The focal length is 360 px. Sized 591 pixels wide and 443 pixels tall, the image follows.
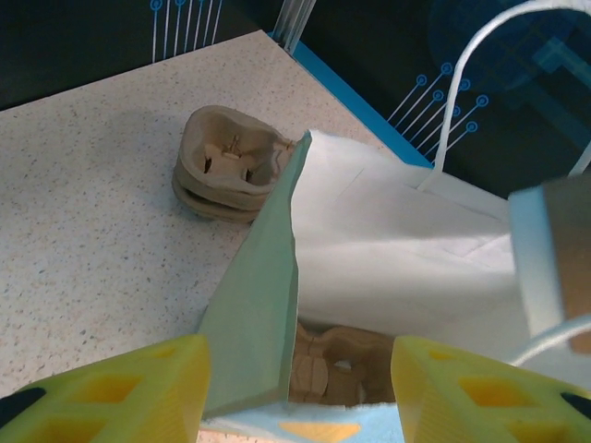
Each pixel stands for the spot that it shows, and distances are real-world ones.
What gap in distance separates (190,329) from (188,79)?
352 millimetres

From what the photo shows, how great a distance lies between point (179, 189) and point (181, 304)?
11.5 cm

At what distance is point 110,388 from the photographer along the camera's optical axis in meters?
0.07

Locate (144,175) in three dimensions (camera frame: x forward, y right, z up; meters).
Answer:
(0.413, -0.174, 0.052)

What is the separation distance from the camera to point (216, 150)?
1.303 ft

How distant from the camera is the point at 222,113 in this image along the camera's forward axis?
0.38m

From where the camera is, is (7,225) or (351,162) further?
(7,225)

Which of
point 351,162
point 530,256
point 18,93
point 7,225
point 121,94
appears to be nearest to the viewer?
point 530,256

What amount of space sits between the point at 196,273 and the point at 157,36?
32.7 centimetres

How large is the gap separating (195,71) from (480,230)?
18.32 inches

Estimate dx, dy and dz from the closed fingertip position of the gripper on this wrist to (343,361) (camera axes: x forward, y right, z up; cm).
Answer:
(27.8, 4.8, -11.1)

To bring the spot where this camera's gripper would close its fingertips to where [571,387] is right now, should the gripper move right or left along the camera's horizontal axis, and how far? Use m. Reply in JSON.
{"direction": "right", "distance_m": 0.049}

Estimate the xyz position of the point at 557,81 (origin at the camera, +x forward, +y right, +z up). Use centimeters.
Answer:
(47.1, 34.7, 18.5)

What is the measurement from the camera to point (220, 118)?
1.235 feet

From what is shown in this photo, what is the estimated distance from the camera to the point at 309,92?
60.1 centimetres

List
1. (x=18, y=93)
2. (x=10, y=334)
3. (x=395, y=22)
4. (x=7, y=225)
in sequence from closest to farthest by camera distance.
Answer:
1. (x=10, y=334)
2. (x=7, y=225)
3. (x=18, y=93)
4. (x=395, y=22)

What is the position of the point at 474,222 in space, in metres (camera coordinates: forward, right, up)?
(0.204, 0.102, -0.001)

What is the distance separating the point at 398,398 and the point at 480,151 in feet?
1.92

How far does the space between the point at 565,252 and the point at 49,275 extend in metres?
0.38

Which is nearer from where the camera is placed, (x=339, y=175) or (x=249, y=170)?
(x=339, y=175)

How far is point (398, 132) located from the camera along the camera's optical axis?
65.6 cm

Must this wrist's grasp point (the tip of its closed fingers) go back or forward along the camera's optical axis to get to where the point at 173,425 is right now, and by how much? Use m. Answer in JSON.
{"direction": "back", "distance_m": 0.024}

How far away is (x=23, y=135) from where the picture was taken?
38.3 centimetres

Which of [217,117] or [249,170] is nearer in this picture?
[217,117]

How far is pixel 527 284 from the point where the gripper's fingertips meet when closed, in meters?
0.08

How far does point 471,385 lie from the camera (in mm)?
69

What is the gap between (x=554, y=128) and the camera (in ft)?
1.64
